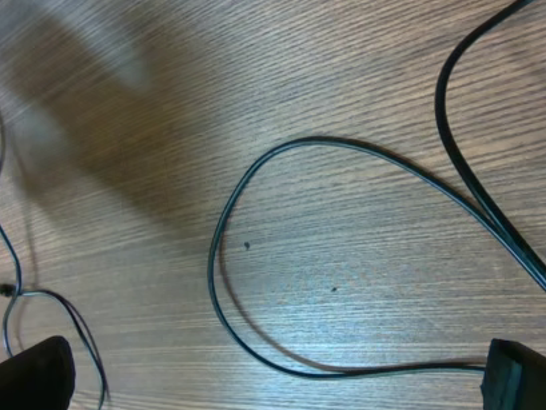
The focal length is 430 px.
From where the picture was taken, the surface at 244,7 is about 20.1cm away.
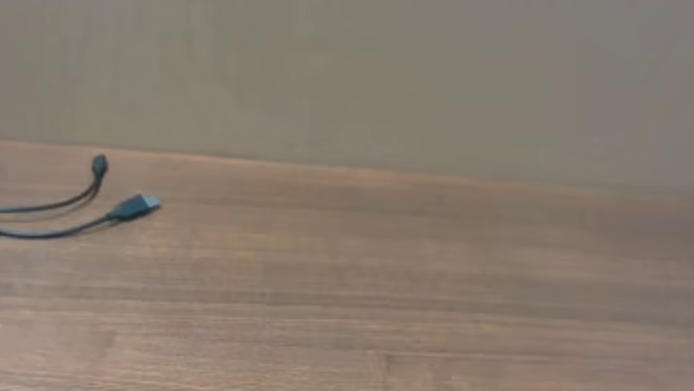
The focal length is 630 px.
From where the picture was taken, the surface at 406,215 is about 55.3cm away.
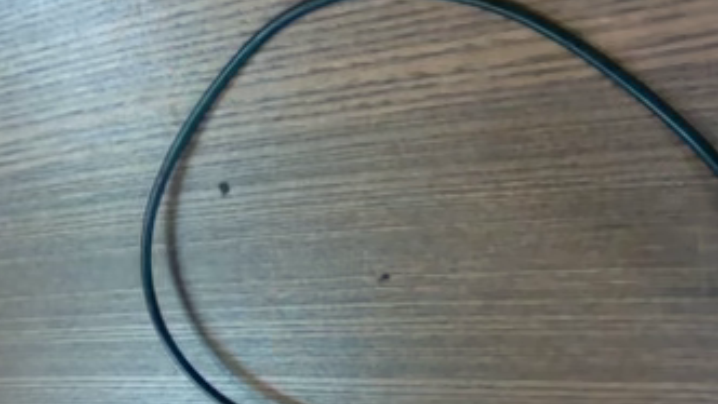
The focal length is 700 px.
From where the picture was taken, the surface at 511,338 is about 20.5cm away.
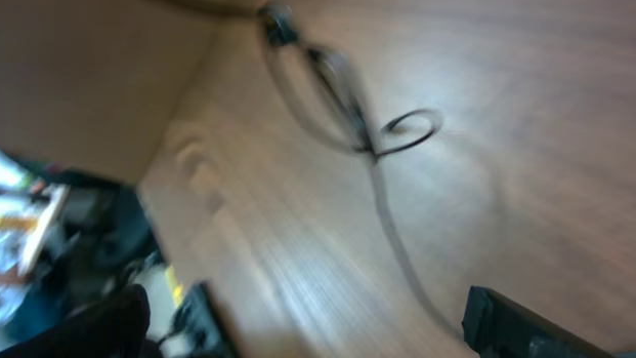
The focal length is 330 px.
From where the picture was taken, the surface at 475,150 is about 31.8cm away.
